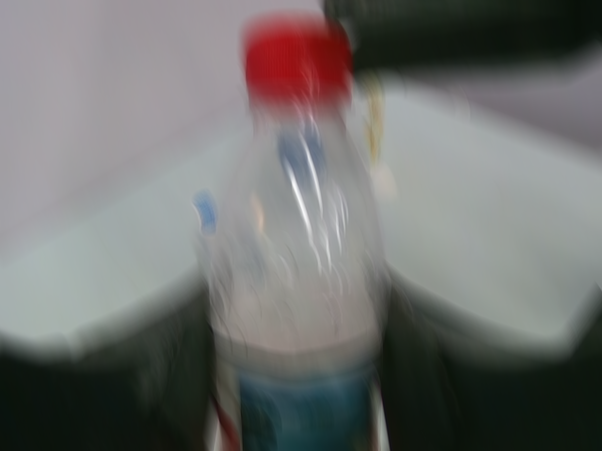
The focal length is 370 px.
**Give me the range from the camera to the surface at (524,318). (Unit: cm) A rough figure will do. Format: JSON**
{"result_cm": 44}

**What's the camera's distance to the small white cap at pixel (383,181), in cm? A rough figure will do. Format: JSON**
{"result_cm": 61}

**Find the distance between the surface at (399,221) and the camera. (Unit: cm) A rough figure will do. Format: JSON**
{"result_cm": 56}

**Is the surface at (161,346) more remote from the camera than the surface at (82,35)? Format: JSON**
{"result": false}

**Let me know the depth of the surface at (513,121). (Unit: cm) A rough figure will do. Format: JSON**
{"result_cm": 73}

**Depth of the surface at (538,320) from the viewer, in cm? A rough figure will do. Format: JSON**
{"result_cm": 43}

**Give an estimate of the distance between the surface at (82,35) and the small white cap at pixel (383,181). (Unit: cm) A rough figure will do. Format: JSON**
{"result_cm": 52}

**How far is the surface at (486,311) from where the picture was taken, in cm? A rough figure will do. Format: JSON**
{"result_cm": 45}

